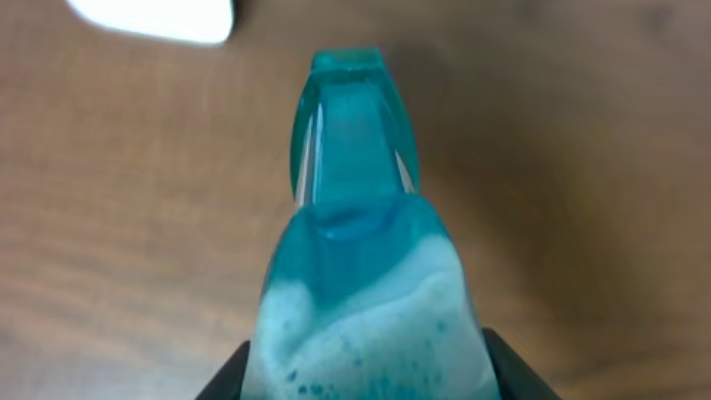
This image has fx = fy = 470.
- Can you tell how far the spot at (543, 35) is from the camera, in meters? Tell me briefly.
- The distance between the lens and the spot at (543, 35) is 0.317 meters.
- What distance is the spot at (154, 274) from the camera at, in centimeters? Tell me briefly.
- Looking through the camera, the spot at (154, 274) is about 26.0 centimeters away.
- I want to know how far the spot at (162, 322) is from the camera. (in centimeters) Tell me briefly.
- From where the picture was taken, the spot at (162, 322) is about 25.6 centimeters away.
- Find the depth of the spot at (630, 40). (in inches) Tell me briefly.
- The distance from the camera to the spot at (630, 40) is 12.8 inches.
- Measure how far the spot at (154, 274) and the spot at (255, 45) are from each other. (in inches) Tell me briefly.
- Going straight from the spot at (154, 274) to the spot at (255, 45) covers 5.8 inches.
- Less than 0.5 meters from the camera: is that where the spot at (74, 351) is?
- yes
